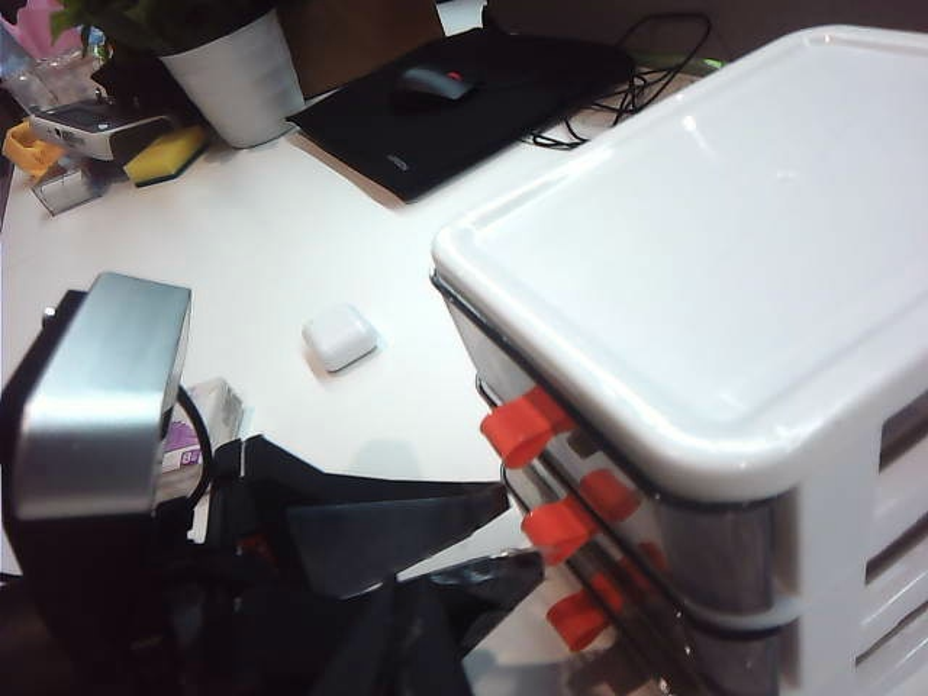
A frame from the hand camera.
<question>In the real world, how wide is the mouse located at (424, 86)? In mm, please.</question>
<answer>around 44 millimeters</answer>
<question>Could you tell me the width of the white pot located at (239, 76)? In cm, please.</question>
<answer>around 13.0 centimeters</answer>
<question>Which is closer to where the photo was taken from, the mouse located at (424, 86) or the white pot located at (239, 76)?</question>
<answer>the mouse</answer>
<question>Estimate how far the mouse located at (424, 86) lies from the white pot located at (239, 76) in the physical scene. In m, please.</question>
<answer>around 0.272 meters</answer>
